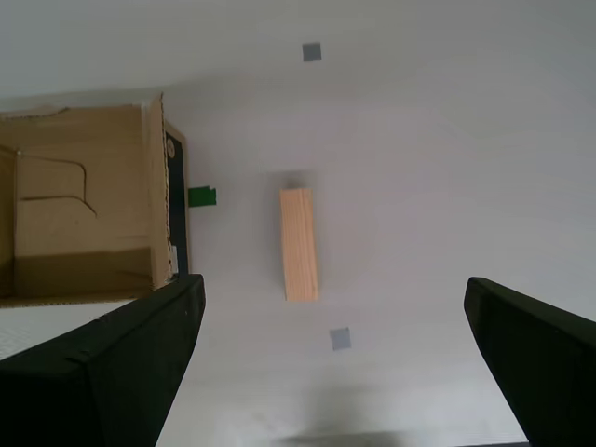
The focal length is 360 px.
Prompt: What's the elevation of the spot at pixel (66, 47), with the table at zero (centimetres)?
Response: 0.0 cm.

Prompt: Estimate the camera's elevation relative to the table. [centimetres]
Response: 46.4 cm.

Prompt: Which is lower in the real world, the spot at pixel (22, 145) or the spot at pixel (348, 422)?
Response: The spot at pixel (348, 422).

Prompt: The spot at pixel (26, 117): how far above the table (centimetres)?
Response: 9.9 cm.

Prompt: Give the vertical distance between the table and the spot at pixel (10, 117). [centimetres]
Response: 10.1 cm.

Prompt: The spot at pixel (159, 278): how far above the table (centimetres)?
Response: 13.1 cm.

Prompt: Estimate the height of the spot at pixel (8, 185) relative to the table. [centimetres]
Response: 1.9 cm.

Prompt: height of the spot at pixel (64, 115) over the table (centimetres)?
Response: 10.1 cm.

